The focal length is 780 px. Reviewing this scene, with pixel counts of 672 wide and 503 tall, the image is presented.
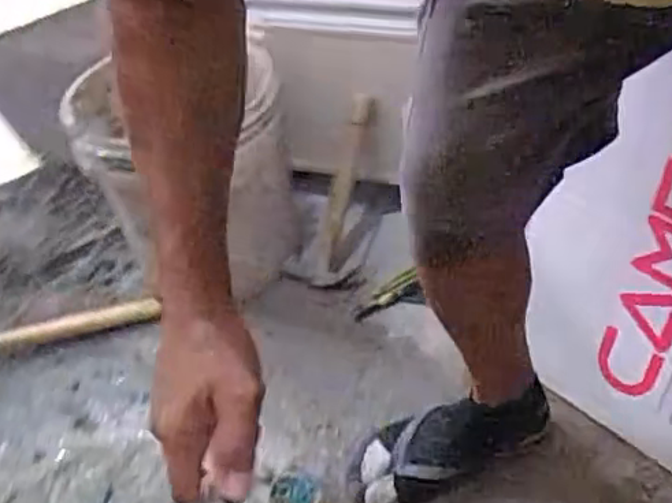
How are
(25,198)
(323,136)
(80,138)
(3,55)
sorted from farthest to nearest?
1. (3,55)
2. (25,198)
3. (323,136)
4. (80,138)

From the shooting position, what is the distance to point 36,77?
5.285 feet

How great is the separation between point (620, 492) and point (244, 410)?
585mm

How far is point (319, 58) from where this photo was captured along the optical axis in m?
1.19

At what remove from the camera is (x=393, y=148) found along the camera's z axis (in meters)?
1.21

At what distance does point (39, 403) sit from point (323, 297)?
1.424 ft

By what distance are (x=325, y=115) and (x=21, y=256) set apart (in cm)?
55.0

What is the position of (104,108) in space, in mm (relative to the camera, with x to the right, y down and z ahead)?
(-319, -197, 1100)

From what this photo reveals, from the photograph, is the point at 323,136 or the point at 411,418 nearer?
the point at 411,418

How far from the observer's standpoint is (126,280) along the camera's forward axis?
131.0 cm

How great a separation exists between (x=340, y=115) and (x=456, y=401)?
1.553 ft

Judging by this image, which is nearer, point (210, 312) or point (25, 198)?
point (210, 312)

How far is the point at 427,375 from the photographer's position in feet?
3.42

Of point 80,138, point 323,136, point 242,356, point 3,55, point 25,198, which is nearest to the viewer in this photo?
point 242,356

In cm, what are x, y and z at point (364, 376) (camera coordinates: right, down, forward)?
(4.0, 17.3, 108.0)

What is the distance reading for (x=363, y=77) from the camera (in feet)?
3.92

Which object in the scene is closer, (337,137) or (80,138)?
(80,138)

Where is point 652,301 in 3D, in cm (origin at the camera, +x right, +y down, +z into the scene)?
(36.9, 5.8, 90.0)

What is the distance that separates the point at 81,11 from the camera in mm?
1646

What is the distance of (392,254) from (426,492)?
1.376 feet

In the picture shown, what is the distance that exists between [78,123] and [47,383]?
37.6cm

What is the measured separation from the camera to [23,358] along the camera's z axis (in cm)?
120.1

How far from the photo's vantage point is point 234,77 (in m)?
0.54
